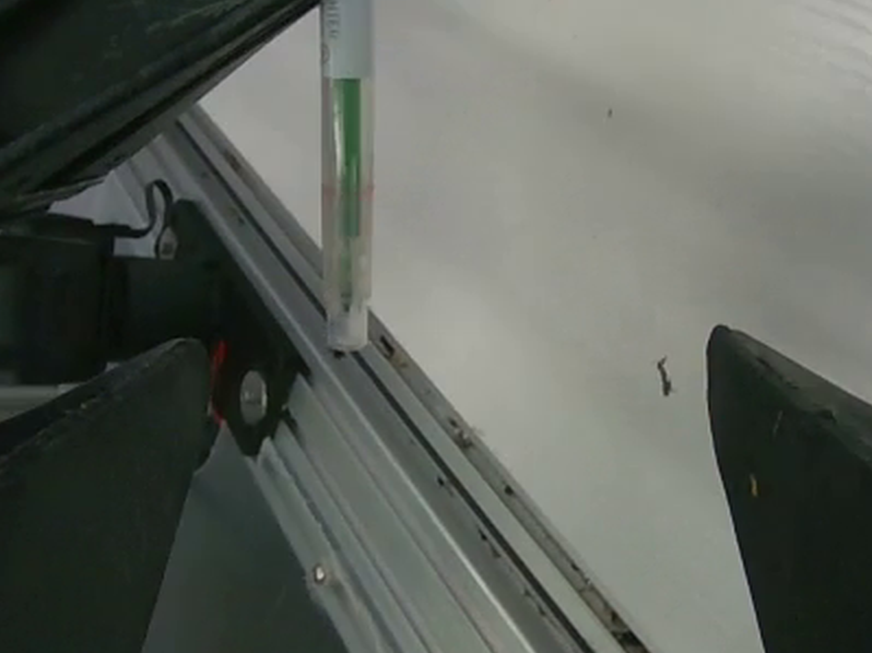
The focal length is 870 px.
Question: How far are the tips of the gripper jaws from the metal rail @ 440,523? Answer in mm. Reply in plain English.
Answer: Straight-line range from the fingertips to the metal rail @ 440,523: 222 millimetres.

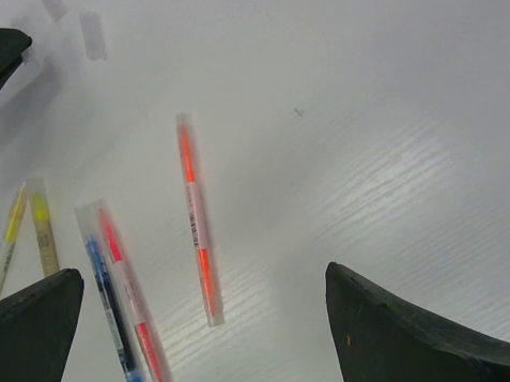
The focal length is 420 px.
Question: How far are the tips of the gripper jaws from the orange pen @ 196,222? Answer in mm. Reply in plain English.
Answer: Straight-line range from the fingertips to the orange pen @ 196,222: 151 millimetres.

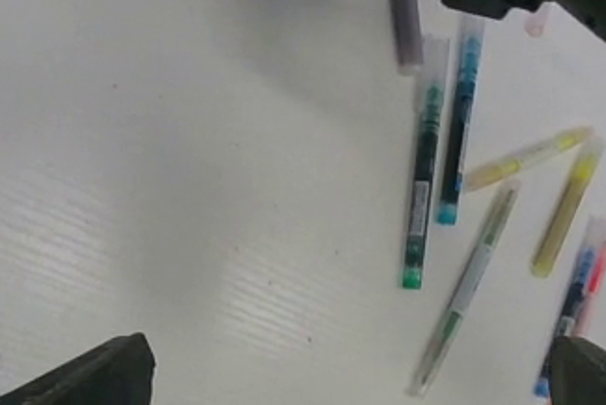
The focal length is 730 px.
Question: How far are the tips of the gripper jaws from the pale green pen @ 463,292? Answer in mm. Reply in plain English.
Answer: Straight-line range from the fingertips to the pale green pen @ 463,292: 278 millimetres.

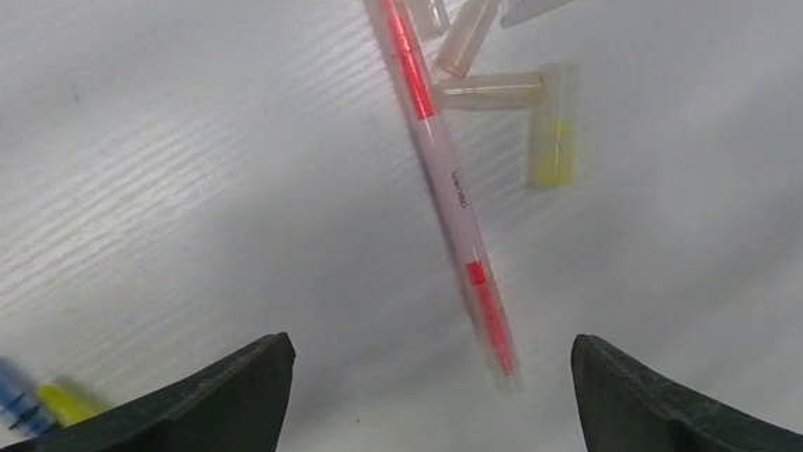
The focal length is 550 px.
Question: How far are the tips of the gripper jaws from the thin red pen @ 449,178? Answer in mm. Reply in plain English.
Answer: Straight-line range from the fingertips to the thin red pen @ 449,178: 60 millimetres.

